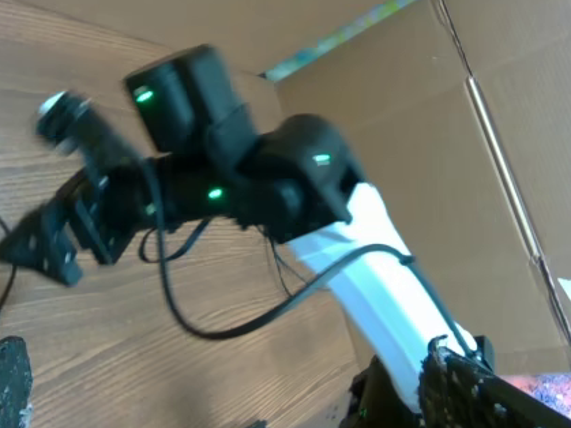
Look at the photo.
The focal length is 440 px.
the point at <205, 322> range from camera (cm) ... 76
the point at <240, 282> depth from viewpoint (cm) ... 86
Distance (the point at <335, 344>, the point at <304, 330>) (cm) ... 12
